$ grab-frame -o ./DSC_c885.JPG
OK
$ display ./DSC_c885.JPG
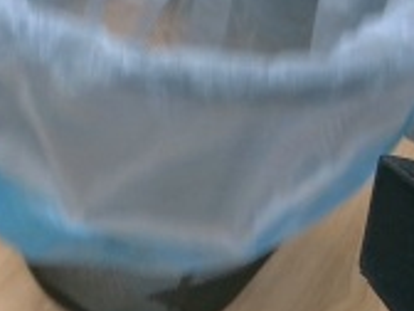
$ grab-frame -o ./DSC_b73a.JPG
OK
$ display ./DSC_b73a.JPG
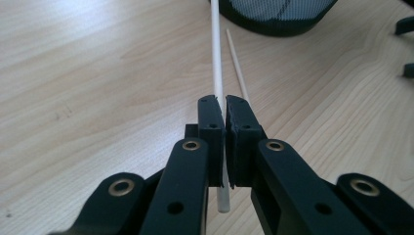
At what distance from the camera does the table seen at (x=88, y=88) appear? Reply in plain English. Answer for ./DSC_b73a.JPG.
About 207 mm from the camera.
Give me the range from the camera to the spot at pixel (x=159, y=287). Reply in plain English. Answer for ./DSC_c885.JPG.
About 307 mm from the camera.
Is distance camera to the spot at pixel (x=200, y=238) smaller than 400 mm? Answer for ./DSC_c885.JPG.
Yes
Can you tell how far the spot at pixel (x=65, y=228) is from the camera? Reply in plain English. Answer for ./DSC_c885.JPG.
185 mm.
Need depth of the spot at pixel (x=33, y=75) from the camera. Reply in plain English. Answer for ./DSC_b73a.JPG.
Depth: 203 mm.
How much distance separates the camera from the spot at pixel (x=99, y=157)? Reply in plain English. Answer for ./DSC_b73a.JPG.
The depth is 182 mm.
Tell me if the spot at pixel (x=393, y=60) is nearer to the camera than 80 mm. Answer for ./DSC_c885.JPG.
No
